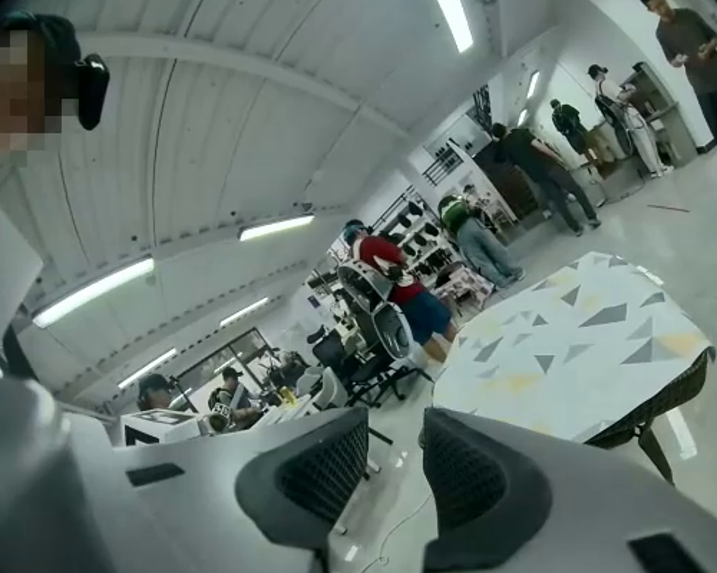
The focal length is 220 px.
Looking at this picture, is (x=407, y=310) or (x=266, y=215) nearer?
(x=407, y=310)

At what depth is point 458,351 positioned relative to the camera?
718 mm

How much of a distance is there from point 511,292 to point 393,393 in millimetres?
1929

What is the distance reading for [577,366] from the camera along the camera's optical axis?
28.1 cm

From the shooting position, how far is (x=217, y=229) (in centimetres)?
263.3

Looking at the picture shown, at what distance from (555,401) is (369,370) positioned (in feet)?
6.929

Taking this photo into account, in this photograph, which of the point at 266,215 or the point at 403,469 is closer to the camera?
the point at 403,469

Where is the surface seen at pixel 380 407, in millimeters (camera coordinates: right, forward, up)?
(229, 2317, -1427)

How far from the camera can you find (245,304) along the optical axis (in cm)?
493.8

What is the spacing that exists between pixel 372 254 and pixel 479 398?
1361 mm

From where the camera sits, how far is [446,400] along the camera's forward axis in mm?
531

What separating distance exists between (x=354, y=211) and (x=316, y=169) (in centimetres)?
161.4

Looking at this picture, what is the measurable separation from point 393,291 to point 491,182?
4.786m

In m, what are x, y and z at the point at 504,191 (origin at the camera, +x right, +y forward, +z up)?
(3.516, 4.457, 2.476)

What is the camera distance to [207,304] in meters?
4.017

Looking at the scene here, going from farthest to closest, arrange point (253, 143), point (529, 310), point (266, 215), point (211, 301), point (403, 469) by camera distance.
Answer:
point (211, 301) → point (266, 215) → point (253, 143) → point (403, 469) → point (529, 310)

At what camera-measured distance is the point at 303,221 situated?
335.1cm

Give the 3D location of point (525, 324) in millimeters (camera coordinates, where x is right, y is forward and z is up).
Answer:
(508, 536, -111)

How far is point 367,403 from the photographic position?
254.7cm

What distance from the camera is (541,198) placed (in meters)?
2.625

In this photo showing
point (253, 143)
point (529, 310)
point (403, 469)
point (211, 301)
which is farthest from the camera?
point (211, 301)

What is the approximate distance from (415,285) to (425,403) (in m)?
1.120
